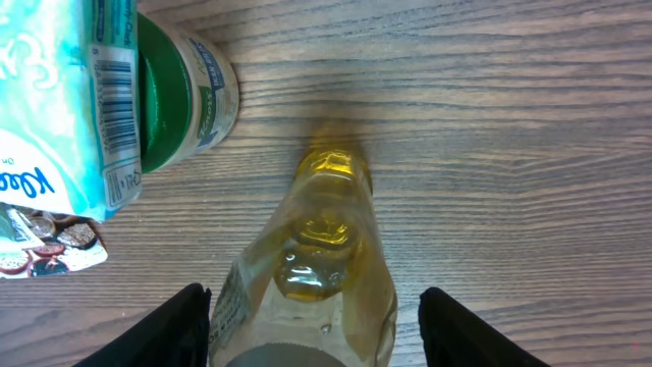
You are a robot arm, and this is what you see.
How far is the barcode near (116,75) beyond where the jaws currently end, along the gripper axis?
2.5 cm
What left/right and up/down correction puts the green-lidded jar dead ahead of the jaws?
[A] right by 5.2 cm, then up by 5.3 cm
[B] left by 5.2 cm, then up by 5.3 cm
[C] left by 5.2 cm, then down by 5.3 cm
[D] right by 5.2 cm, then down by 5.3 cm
B
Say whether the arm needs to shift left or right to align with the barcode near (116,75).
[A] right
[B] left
B
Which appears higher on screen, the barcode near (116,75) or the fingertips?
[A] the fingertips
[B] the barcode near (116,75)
B
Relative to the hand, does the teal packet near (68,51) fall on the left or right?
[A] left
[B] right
A
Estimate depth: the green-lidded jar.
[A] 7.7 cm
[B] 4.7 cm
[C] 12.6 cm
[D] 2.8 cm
C
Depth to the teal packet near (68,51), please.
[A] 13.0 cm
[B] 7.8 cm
B
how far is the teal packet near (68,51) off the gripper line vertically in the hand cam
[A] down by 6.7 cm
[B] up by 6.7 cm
B
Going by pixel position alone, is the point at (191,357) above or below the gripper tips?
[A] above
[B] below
B
